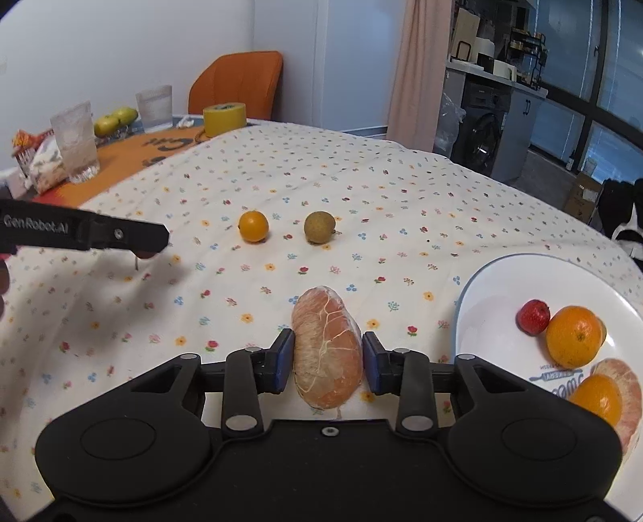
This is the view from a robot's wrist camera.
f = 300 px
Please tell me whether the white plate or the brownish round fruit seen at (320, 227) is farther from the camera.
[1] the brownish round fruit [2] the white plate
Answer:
1
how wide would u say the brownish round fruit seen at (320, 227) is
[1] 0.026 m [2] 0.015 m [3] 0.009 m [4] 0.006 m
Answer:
1
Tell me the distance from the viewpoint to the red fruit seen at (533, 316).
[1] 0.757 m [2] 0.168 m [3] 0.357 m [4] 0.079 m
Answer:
2
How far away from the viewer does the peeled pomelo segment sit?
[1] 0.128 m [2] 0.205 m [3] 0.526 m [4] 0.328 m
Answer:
1
